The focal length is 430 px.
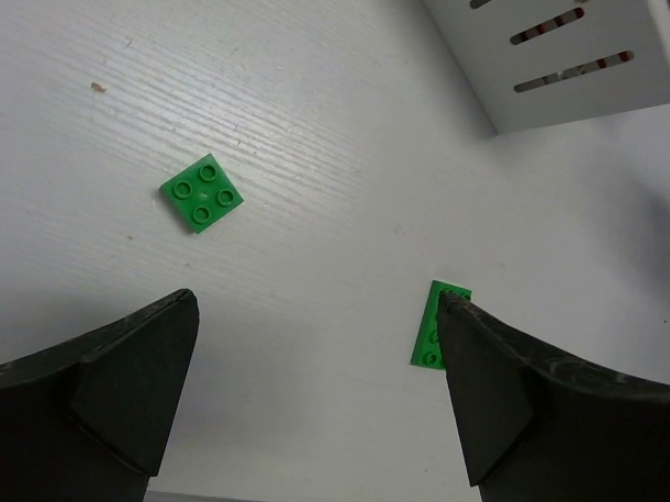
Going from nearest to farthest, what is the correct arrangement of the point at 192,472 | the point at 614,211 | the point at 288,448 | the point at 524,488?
the point at 524,488 < the point at 192,472 < the point at 288,448 < the point at 614,211

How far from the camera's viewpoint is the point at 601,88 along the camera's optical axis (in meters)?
0.247

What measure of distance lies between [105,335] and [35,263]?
155 mm

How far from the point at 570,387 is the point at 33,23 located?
0.878 feet

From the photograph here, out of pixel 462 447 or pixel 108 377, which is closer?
pixel 108 377

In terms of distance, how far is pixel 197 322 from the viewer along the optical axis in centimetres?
14.8

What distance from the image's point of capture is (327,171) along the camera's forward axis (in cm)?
28.0

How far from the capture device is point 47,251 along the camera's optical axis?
21.9cm

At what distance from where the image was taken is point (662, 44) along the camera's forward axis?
0.689 feet

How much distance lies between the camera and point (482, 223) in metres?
0.338

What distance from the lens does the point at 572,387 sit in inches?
2.70

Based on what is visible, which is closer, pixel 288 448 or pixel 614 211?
pixel 288 448

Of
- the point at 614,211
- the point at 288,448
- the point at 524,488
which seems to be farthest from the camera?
the point at 614,211

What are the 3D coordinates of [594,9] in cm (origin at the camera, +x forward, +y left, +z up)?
(22.0, -13.3, 12.4)

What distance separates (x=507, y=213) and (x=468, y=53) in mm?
127

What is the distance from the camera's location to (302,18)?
26.4 cm

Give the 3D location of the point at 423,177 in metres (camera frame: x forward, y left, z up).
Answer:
(0.311, -0.064, 0.053)

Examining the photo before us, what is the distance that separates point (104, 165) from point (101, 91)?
0.038m

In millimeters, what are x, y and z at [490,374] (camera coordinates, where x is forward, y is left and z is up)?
(100, -36, -28)

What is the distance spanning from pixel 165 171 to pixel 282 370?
5.58 inches

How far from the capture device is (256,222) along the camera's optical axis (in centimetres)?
26.3

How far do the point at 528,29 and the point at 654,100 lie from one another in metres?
0.080

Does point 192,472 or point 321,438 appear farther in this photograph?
point 321,438
